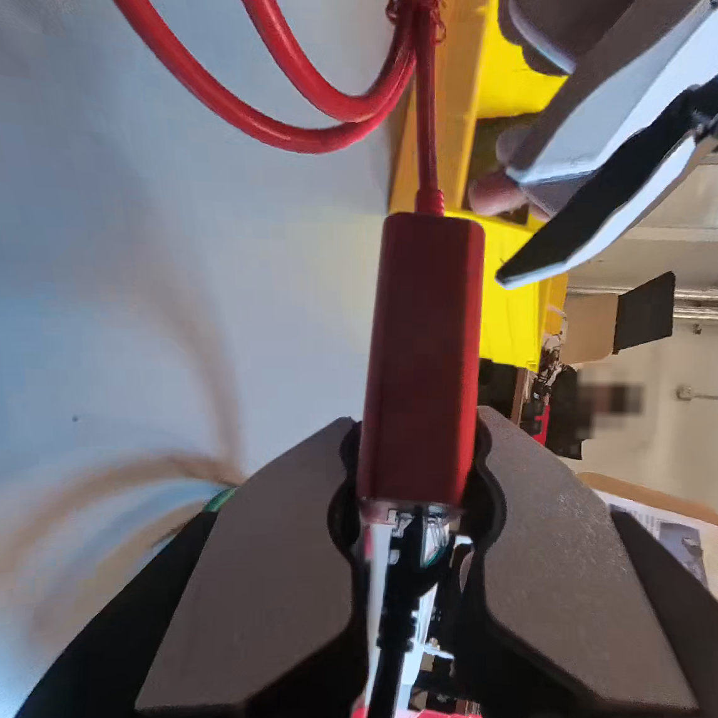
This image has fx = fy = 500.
**Is the switch at pixel (424, 349) further back in the scene than point (57, 126)?**
no

**How far does point (8, 432) lie from the point of view of this shot?**
roughly 13.1 cm

**Which sits in front relative to the camera, point (240, 452) or point (392, 283)?**
point (392, 283)

